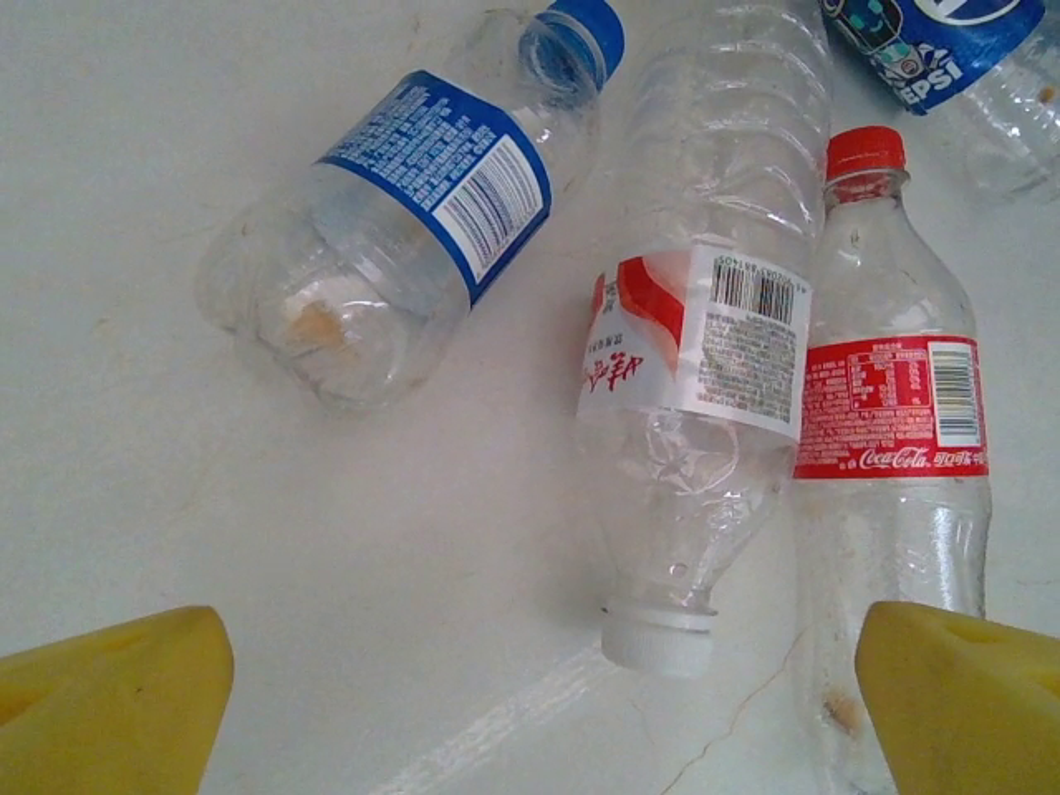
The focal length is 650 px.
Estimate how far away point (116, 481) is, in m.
0.180
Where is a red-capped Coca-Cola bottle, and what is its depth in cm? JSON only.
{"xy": [891, 487], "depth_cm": 20.5}
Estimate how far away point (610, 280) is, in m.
0.205
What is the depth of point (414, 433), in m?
0.209
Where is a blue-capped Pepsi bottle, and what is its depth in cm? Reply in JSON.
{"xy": [355, 269], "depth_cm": 15.3}
